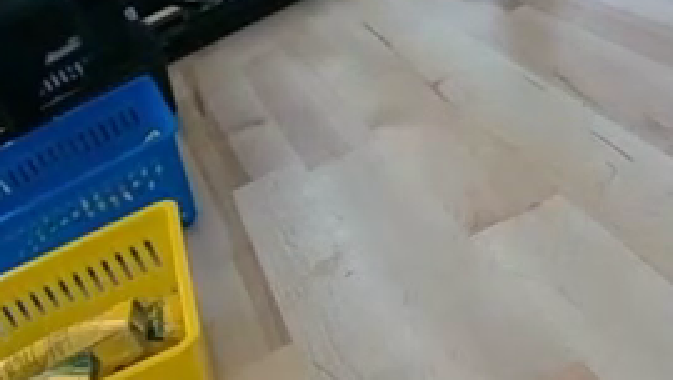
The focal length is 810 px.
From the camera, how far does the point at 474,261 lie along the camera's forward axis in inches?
13.31

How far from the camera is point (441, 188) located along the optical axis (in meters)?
0.394

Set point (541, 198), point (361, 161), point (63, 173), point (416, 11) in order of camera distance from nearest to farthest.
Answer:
point (541, 198)
point (361, 161)
point (63, 173)
point (416, 11)

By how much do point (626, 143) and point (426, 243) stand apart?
0.332 feet

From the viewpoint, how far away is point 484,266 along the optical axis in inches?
13.11

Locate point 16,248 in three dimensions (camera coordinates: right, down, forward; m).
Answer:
(-0.166, 0.030, 0.413)

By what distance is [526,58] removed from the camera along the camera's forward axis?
479 mm

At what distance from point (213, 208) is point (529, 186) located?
0.181 m

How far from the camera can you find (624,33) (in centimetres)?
46.4

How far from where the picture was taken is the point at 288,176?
461 mm

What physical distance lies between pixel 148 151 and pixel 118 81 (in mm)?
154

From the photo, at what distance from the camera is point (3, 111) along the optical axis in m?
0.505

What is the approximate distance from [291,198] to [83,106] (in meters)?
0.153

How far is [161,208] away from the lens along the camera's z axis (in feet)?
1.146

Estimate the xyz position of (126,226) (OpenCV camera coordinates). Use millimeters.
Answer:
(-91, 16, 348)

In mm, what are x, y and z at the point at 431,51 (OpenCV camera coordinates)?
(60, -87, 535)

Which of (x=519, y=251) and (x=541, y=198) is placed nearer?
(x=519, y=251)

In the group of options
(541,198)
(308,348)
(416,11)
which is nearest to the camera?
(308,348)

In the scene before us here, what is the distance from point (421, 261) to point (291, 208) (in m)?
0.101

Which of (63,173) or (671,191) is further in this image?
(63,173)

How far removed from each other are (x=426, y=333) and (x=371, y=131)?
0.184 meters

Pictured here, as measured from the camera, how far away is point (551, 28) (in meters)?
0.499
